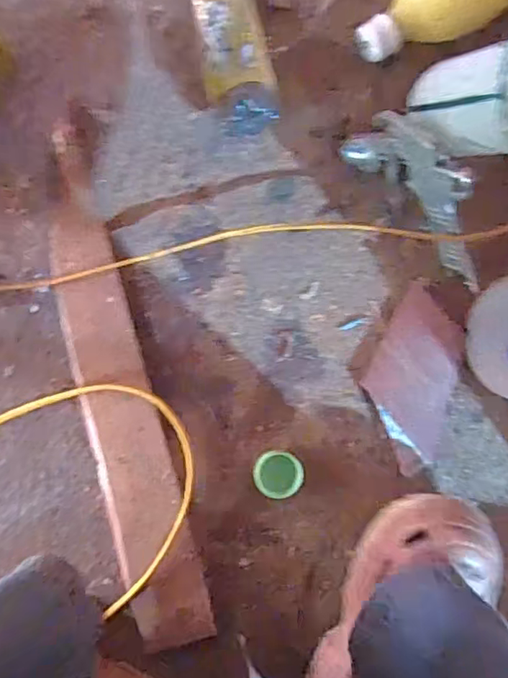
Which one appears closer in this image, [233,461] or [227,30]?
[227,30]

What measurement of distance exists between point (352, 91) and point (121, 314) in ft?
0.95

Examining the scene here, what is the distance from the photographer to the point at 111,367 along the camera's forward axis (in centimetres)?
51.0

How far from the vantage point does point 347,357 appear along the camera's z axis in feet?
1.77

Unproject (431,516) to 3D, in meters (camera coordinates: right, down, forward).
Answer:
(0.150, 0.151, 0.478)

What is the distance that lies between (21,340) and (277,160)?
11.07 inches

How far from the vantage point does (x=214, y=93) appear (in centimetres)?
48.5

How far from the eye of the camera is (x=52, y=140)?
50.1 cm

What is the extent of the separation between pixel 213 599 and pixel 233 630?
0.04 metres

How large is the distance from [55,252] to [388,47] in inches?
13.18

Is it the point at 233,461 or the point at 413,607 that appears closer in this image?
the point at 413,607

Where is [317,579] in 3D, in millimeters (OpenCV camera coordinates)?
(61, 231, 540)

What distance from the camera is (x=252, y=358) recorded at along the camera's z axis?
1.751 ft

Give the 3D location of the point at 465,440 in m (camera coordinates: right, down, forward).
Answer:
(0.208, 0.102, 0.562)

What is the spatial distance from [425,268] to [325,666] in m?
0.38

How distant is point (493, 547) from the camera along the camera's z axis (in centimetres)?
49.7

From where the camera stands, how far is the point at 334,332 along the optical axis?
0.54 metres

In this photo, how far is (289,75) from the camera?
0.53 meters

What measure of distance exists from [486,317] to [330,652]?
13.35 inches

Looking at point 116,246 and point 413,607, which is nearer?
point 413,607

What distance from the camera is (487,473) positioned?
0.57m
